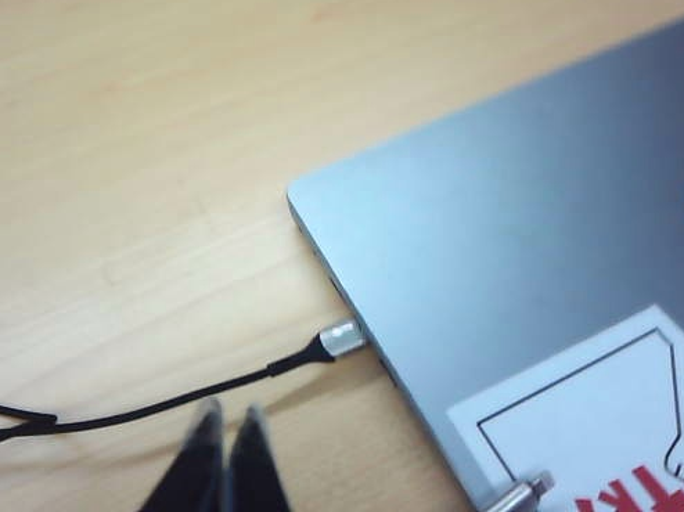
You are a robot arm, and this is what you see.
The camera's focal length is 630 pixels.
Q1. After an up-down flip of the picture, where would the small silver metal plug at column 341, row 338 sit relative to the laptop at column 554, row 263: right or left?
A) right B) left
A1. B

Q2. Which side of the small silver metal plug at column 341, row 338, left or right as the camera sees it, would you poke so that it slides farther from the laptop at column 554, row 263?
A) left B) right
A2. B

